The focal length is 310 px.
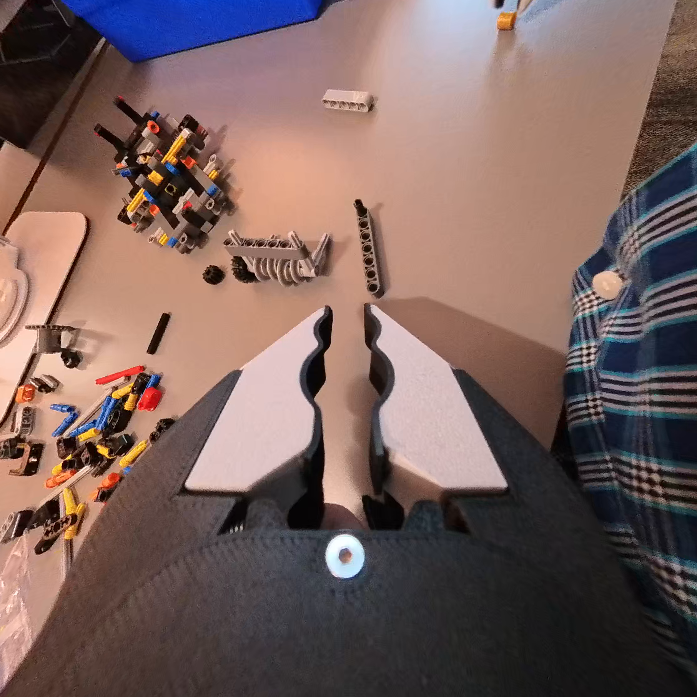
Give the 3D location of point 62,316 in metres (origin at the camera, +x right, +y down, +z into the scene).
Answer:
(-0.262, -0.030, 0.284)

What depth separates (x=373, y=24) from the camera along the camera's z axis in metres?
0.220

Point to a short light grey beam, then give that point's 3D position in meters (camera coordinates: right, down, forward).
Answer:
(348,100), at (0.000, -0.164, 0.201)

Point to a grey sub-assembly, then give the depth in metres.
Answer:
(276, 258), 0.173 metres

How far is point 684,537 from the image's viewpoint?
0.226 feet

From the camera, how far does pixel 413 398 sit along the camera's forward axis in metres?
0.084

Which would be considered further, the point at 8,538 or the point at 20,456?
the point at 20,456

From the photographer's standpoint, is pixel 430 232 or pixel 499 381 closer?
pixel 499 381

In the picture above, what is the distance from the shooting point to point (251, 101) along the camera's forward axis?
254 mm

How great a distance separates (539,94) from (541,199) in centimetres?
6.4

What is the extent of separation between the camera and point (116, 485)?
202 millimetres

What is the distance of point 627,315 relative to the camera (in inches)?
3.74

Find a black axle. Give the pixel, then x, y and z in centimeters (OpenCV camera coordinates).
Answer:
(158, 332), at (-13.6, -1.2, 22.3)

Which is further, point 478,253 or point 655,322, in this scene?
point 478,253

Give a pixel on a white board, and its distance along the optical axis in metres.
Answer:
[42,268], 0.311 metres

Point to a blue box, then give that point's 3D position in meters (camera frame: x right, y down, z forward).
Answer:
(178,9), at (-0.152, -0.305, 0.271)

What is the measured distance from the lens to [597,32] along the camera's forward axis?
0.512 feet

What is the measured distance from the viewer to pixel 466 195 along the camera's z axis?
0.534 feet

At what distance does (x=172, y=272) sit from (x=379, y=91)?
0.197 metres

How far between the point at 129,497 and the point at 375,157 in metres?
0.208

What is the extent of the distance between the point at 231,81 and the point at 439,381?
0.333 metres

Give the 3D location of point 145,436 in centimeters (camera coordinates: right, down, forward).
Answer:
(-13.6, 5.9, 20.9)

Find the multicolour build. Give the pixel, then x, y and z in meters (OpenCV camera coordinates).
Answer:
(166, 180), at (-0.137, -0.127, 0.231)
